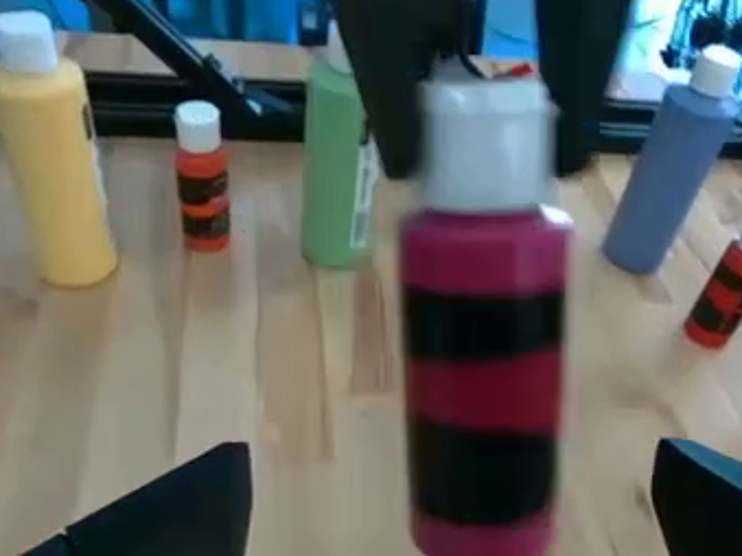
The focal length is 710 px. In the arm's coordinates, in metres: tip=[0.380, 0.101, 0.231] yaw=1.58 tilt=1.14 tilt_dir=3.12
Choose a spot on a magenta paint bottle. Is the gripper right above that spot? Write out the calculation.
Magenta paint bottle: pixel (487, 384)
Going straight down, the gripper lands: below the picture
Offset right in the picture ~ 0.005 m
Offset up in the picture ~ 0.026 m
Picture right, in the arm's axes = (cos(yaw), sin(yaw)) = (cos(1.58), sin(1.58)) = (-0.009, 1.000)
Picture up, in the arm's axes = (-sin(yaw), cos(yaw)) = (-1.000, -0.009)
Move = offset right * picture right + offset up * picture up = 0.005 * (-0.009, 1.000) + 0.026 * (-1.000, -0.009) = (-0.026, 0.005) m
New position = tip + move = (0.380, 0.101) + (-0.026, 0.005) = (0.354, 0.106) m
Length of the move = sqrt((-0.026)**2 + 0.005**2) = 0.026 m
Lined up (within 0.02 m)? 0.026 >= 0.02, so no
